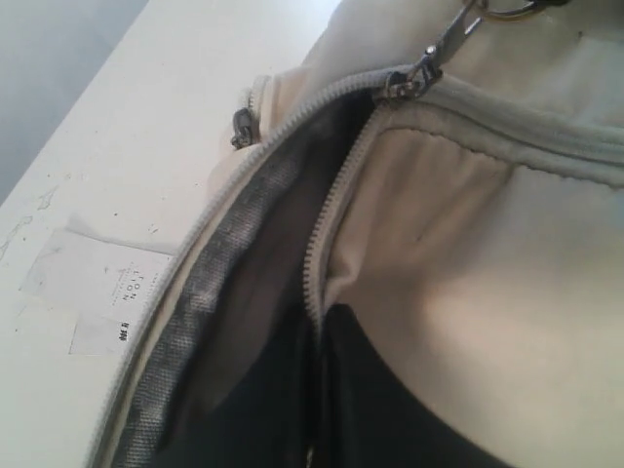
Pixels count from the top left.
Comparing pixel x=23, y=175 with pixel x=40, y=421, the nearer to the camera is pixel x=40, y=421.
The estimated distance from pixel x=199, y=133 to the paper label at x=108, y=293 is 0.132 meters.
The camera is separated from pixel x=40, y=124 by 0.436 meters.
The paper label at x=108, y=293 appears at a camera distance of 0.321 meters.
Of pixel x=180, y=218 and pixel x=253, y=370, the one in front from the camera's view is pixel x=253, y=370.
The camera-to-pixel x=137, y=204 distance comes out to 0.348 meters.
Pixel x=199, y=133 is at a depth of 0.363 meters.
